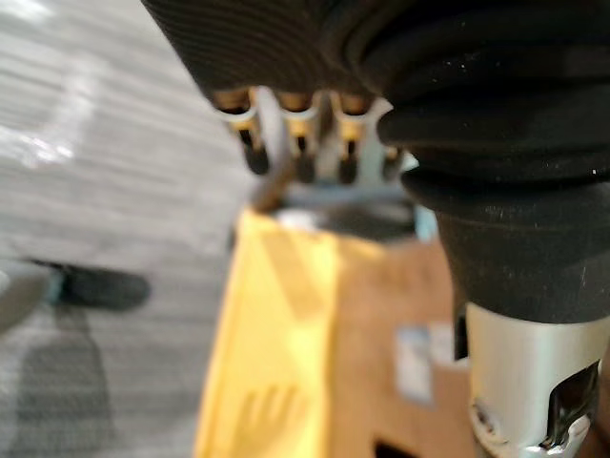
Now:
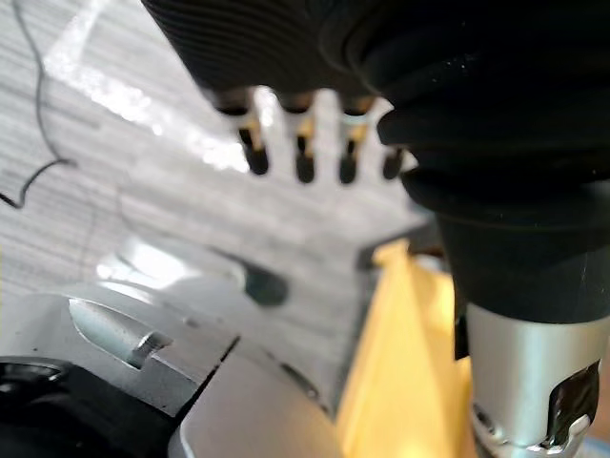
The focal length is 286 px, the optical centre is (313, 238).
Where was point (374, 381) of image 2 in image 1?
[225, 355]
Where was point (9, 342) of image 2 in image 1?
out of view
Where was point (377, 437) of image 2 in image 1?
[234, 412]
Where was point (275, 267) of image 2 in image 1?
[131, 265]
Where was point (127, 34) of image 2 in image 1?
out of view
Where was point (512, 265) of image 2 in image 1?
on the gripper
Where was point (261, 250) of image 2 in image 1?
[109, 249]
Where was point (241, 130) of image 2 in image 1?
on the gripper
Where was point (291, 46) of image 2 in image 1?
on the gripper
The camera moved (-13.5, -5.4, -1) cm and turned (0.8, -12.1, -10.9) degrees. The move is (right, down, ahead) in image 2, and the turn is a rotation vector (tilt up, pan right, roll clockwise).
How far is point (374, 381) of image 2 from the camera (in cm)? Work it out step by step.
Match in image 1: (225, 355)
Lens distortion: small
Without the rotation = (225, 355) rotated by (-0.8, 12.1, 10.9) degrees = (268, 342)
Shift in x = 268 - 374 = -106 px
Pixels from centre = 268 - 313 = -45 px
Depth = (focal length * move right - pixels from centre * move ahead) / shift = (286 * (-13.5) - (-45) * (-1)) / (-106) = (-3861 - 45) / (-106) = -3906 / (-106) = 36.8 cm
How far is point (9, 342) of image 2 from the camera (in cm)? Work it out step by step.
Match in image 1: out of view, so can't triangulate
Depth by eye ≈ 7.0 cm
